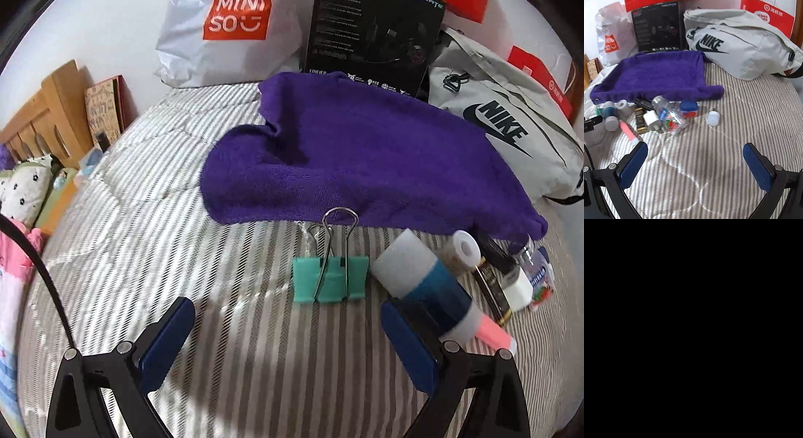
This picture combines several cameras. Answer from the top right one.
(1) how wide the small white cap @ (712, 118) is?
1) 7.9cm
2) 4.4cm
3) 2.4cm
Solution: 3
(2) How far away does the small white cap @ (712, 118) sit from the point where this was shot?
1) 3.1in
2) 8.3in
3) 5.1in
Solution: 2
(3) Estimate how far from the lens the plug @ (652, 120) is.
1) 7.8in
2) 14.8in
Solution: 1
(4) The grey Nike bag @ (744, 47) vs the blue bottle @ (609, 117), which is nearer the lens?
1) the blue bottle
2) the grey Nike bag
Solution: 1
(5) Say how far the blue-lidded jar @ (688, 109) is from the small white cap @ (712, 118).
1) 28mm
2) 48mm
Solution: 2
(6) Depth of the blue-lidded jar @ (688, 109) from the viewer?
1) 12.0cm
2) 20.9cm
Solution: 2
